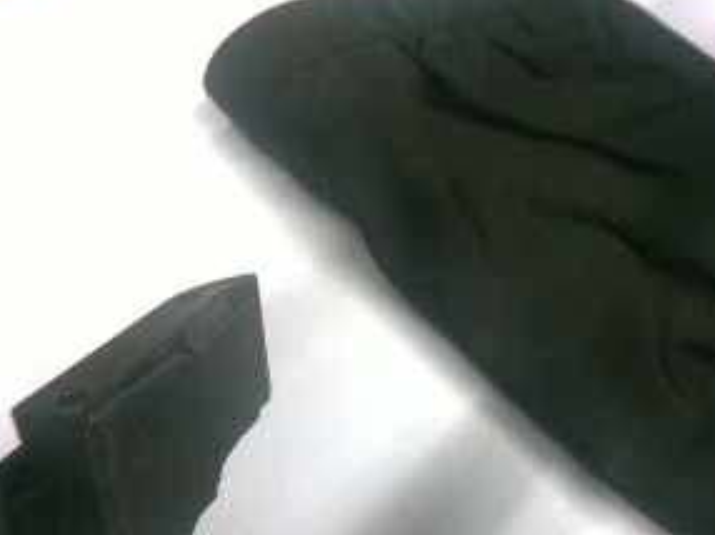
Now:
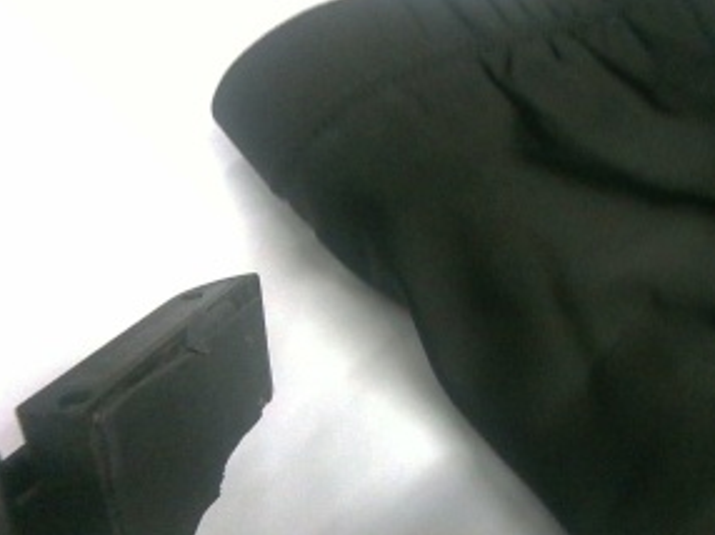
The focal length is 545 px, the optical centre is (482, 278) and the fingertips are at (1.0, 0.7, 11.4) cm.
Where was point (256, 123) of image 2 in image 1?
[234, 91]
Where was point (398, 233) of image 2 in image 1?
[343, 162]
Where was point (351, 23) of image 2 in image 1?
[303, 17]
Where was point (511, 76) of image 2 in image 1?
[422, 52]
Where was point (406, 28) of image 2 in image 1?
[343, 20]
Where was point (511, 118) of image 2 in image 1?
[423, 82]
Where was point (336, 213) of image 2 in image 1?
[296, 149]
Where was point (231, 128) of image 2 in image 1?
[216, 92]
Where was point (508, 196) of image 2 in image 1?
[426, 138]
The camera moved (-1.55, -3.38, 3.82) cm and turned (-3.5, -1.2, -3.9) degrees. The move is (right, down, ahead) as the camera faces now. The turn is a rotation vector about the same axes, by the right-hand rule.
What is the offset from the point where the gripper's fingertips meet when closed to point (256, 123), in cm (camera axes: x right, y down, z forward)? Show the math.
Match in image 1: (234, 91)
Lens distortion: small
Corrected for the turn = (234, 91) rotated by (3.5, 1.2, 3.9) degrees = (256, 38)
Disparity in y = 38 - 123 = -85 px
Pixels from centre = 38 - 278 = -240 px
Depth = (focal length * move down - pixels from centre * move ahead) / disparity = (545 * (-3.38) - (-240) * 3.82) / (-85) = (-1842.1 - (-916.8)) / (-85) = -925.3 / (-85) = 10.9 cm
Right of the camera = (x - centre x) * depth / focal length = (256 - 482) * 10.9 / 545 = -4.5 cm
Down from the camera = (y - centre y) * depth / focal length = (123 - 278) * 10.9 / 545 = -3.1 cm
From the fingertips = (right, down, depth) - fingertips = (-4.5, -3.1, 10.9) - (1.0, 0.7, 11.4) = (-5.5, -3.8, -0.5) cm
Between the fingers? no
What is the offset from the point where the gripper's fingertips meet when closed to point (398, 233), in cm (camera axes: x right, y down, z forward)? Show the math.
Match in image 1: (343, 162)
Lens distortion: small
Corrected for the turn = (343, 162) rotated by (3.5, 1.2, 3.9) degrees = (362, 118)
Disparity in y = 118 - 233 = -115 px
Pixels from centre = 118 - 278 = -160 px
Depth = (focal length * move down - pixels from centre * move ahead) / disparity = (545 * (-3.38) - (-160) * 3.82) / (-115) = (-1842.1 - (-611.2)) / (-115) = -1230.9 / (-115) = 10.7 cm
Right of the camera = (x - centre x) * depth / focal length = (398 - 482) * 10.7 / 545 = -1.6 cm
Down from the camera = (y - centre y) * depth / focal length = (233 - 278) * 10.7 / 545 = -0.9 cm
From the fingertips = (right, down, depth) - fingertips = (-1.6, -0.9, 10.7) - (1.0, 0.7, 11.4) = (-2.6, -1.6, -0.7) cm
Between the fingers? maybe
